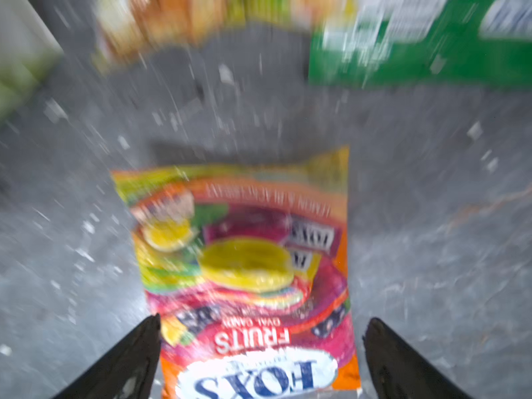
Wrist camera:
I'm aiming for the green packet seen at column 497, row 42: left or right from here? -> right
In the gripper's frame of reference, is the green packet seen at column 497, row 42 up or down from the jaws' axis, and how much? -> 10.4 cm up
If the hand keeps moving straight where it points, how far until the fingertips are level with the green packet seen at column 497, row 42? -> around 8.3 cm
